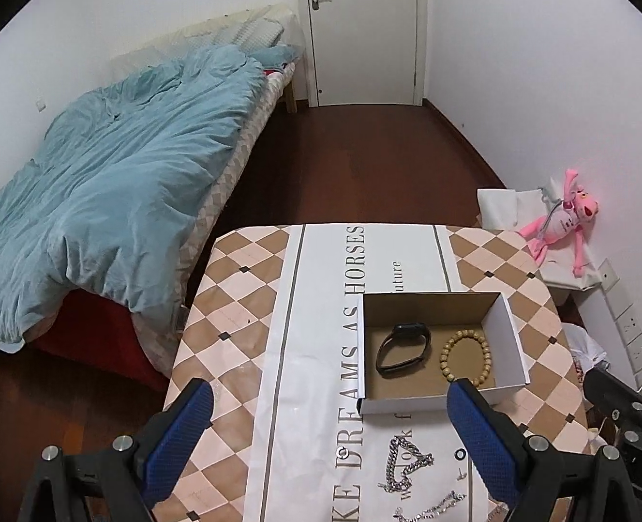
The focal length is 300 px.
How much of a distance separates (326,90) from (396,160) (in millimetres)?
1080

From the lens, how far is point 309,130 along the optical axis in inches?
74.93

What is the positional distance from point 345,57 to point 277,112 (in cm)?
71.4

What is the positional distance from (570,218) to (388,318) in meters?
0.790

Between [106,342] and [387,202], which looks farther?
[387,202]

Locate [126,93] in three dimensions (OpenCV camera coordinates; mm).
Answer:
(-1218, -1104, 1360)

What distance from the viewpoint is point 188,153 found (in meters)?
0.543

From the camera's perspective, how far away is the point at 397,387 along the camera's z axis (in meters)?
0.314

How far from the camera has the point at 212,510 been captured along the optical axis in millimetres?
225

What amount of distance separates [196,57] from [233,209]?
1.094m

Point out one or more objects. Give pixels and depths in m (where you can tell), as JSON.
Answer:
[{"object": "door", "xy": [365, 34]}, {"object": "checkered table", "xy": [239, 315], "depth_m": 0.403}, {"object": "blue duvet", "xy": [99, 199], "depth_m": 0.384}, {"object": "wooden bead bracelet", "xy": [465, 356]}, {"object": "open cardboard box", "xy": [510, 334], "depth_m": 0.278}, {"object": "black watch band", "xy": [402, 349]}]

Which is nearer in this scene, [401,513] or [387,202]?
[401,513]

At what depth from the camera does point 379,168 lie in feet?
4.875

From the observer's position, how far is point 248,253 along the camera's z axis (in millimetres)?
484

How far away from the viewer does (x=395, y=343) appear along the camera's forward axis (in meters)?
0.354

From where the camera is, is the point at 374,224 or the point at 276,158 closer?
the point at 374,224

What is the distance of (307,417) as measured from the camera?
0.301 metres

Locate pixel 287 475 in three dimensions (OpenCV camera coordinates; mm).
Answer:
(-38, 226, 256)
